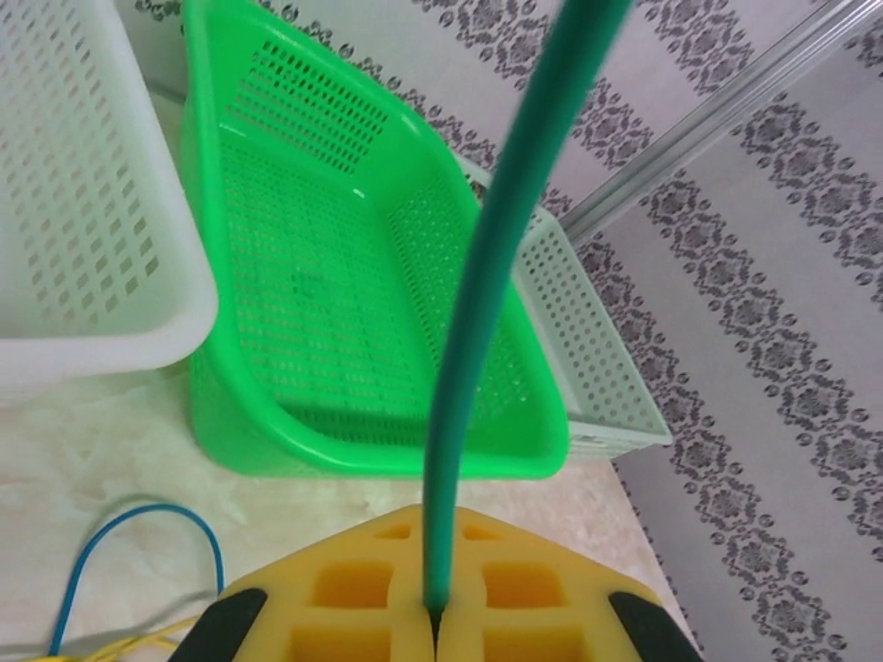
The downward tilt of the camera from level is 30°.
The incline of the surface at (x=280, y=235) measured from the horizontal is 1°.
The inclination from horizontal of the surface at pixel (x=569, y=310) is 87°.
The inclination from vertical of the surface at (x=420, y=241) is 12°.
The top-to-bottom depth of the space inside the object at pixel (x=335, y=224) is 94 millimeters.
